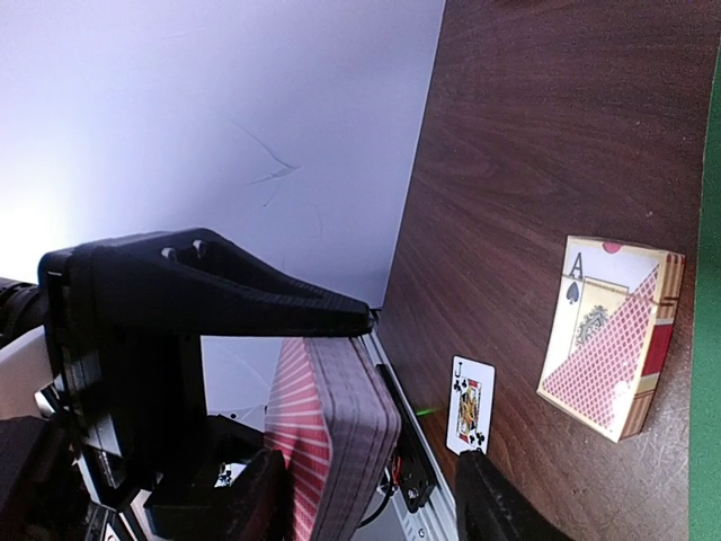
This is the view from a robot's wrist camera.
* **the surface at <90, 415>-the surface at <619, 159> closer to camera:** surface at <90, 415>
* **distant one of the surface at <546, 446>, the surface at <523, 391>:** surface at <523, 391>
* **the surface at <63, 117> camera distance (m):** 0.383
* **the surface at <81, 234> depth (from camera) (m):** 0.462
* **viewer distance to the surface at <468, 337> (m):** 0.317
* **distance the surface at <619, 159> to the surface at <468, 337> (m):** 0.194
